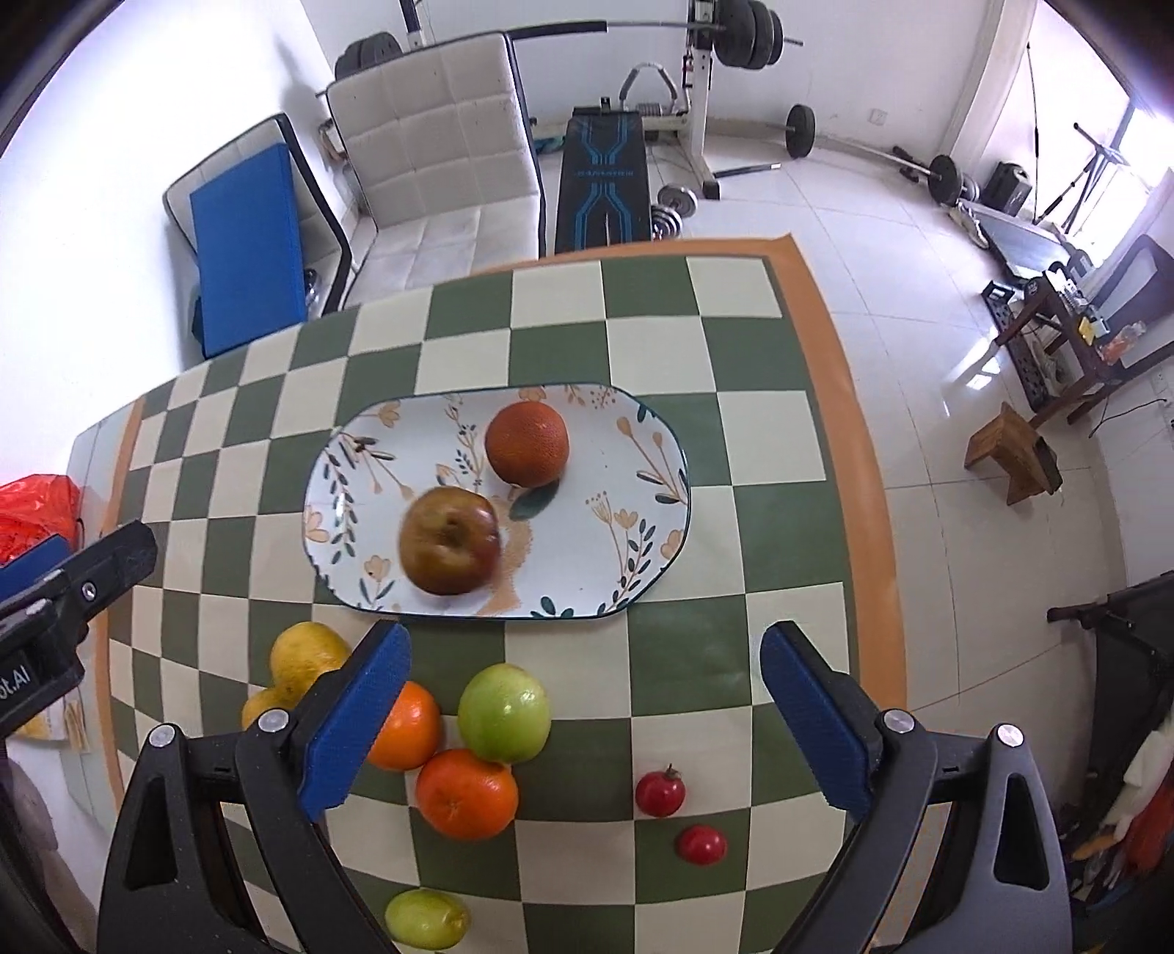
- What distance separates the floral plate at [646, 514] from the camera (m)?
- Roughly 0.284 metres.
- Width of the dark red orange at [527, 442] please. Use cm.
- Roughly 5.0 centimetres.
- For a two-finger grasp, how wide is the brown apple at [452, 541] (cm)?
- Roughly 6.0 centimetres.
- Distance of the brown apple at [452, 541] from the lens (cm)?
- Roughly 24.3 centimetres.
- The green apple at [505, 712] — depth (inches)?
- Roughly 8.8 inches.
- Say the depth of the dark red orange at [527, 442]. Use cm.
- Roughly 25.9 centimetres.
